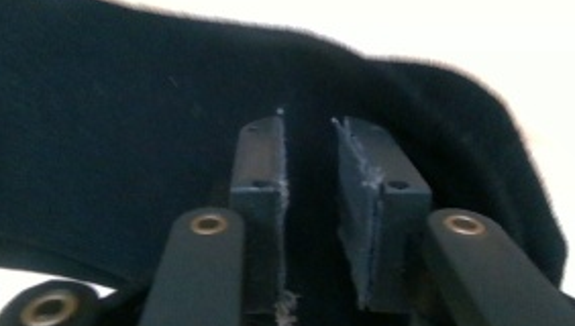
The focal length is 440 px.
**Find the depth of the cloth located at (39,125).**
~0.127 m

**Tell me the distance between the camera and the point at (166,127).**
~0.123 m

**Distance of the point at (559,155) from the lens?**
~0.125 m

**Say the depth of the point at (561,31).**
~0.137 m

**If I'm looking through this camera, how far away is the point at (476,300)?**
~0.058 m

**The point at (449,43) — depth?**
~0.137 m

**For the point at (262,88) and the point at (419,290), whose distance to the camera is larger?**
the point at (262,88)

